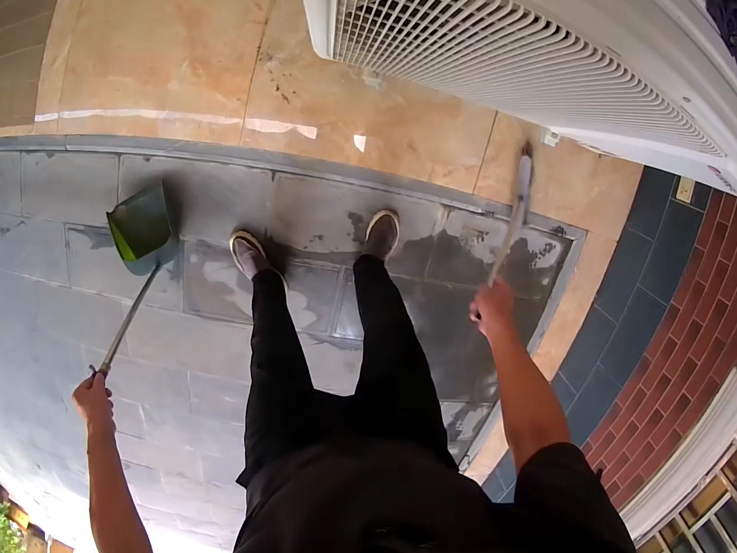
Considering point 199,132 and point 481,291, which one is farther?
point 199,132

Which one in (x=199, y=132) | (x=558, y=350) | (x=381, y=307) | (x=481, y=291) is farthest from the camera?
(x=558, y=350)

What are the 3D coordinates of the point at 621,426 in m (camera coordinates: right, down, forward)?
(1.029, 0.609, 1.100)

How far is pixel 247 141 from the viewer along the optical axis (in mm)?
1026

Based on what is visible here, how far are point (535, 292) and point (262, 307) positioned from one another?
108.6cm

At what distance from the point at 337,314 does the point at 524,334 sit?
32.55 inches

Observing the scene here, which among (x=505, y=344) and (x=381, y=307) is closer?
(x=505, y=344)

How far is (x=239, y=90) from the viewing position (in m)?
0.94

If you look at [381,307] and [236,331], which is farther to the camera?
[236,331]

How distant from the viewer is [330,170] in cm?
109.9

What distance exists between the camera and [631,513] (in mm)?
807

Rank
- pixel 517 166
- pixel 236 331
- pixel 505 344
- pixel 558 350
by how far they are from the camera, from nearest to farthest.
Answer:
pixel 505 344 → pixel 517 166 → pixel 236 331 → pixel 558 350

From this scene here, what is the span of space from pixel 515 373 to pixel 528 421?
3.24 inches

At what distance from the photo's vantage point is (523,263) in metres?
1.32

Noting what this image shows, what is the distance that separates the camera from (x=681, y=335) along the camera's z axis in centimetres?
91.0

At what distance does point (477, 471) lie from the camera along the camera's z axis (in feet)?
5.78

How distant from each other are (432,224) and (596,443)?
3.874 ft

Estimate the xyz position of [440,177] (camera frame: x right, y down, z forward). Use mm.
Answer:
(236, -326, 1135)

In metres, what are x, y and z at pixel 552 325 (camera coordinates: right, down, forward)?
(0.821, 0.216, 1.438)

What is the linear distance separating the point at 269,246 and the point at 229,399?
2.639 ft

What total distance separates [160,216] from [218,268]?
0.29 metres

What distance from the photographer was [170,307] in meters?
1.22

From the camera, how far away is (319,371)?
1.40 m
